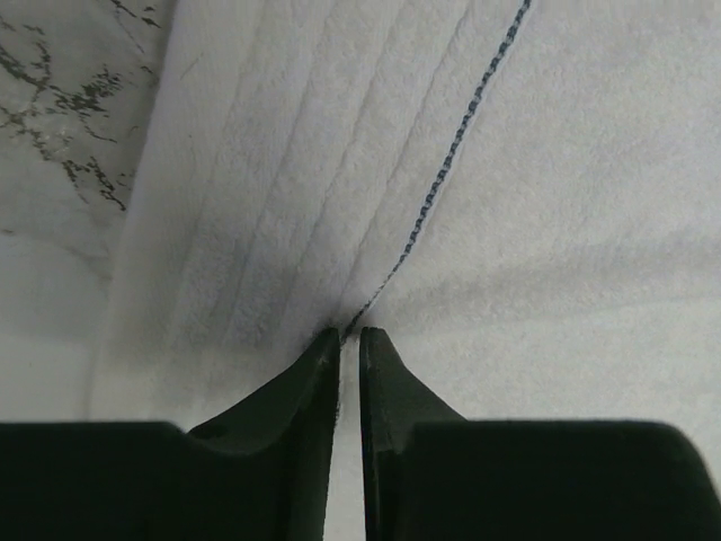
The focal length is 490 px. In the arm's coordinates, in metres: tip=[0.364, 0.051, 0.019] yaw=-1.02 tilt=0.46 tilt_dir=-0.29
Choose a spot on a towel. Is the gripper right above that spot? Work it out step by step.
Towel: pixel (519, 180)
Where the gripper would land: (347, 331)
Offset right in the image ≈ 0.053 m
Offset up in the image ≈ 0.042 m
Image right, in the arm's axes = (cos(yaw), sin(yaw)) = (cos(-1.02), sin(-1.02)) = (0.523, -0.852)
Image up, in the arm's axes = (-sin(yaw), cos(yaw)) = (0.852, 0.523)
Move = offset right × image right + offset up × image up = 0.053 × (0.523, -0.852) + 0.042 × (0.852, 0.523) = (0.064, -0.023) m
Goal = tip + move = (0.364, 0.051) + (0.064, -0.023) = (0.428, 0.028) m
Length of the move = √(0.064² + (-0.023)²) = 0.068 m
Lined up (within 0.02 m)? 0.068 ≥ 0.02, so no
